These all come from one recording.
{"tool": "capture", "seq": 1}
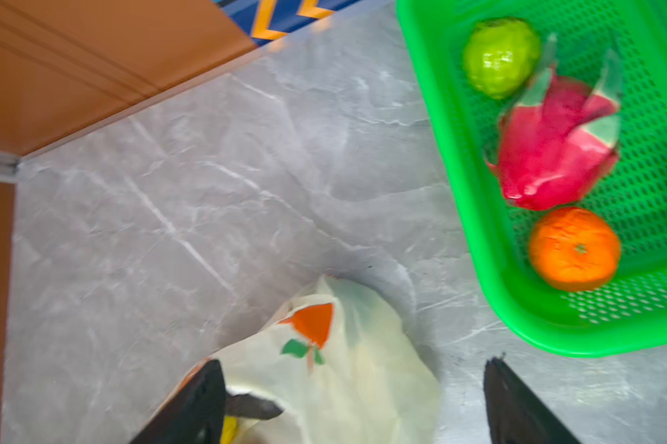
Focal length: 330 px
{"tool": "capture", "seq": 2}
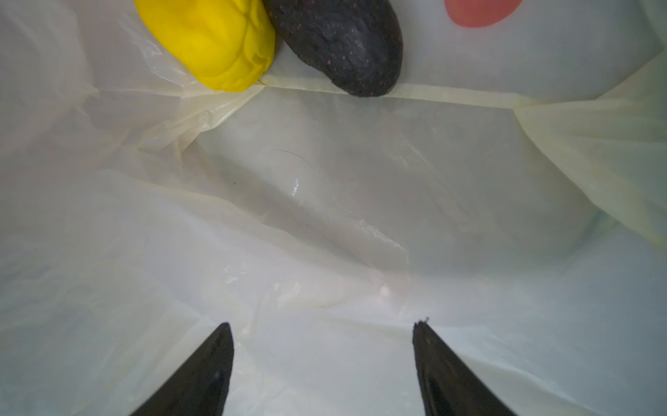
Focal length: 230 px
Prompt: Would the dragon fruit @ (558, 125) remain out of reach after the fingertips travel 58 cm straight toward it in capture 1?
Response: No

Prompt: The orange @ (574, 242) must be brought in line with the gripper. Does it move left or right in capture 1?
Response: Left

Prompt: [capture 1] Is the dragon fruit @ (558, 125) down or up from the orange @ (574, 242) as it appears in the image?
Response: Up

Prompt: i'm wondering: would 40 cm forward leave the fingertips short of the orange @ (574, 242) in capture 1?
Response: No

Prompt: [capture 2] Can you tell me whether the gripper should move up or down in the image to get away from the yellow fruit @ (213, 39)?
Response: Down

